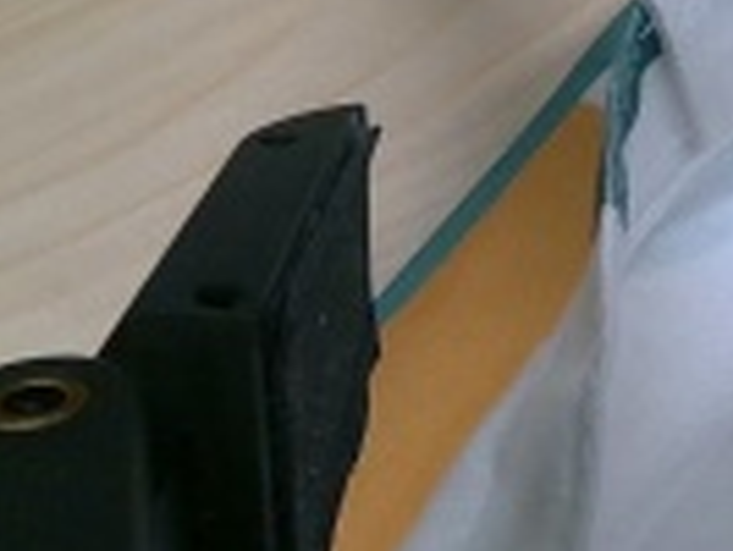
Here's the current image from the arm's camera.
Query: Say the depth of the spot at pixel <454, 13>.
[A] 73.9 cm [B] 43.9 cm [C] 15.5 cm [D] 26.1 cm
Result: [D]
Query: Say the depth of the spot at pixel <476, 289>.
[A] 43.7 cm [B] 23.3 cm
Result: [B]
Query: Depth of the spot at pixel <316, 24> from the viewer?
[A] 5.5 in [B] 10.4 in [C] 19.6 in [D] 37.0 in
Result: [B]
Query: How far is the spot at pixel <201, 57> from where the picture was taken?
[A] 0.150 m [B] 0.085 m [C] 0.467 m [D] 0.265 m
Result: [D]
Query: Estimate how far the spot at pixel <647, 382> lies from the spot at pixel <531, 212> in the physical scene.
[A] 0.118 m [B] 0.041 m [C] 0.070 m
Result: [C]
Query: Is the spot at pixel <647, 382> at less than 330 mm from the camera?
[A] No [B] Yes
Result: [B]
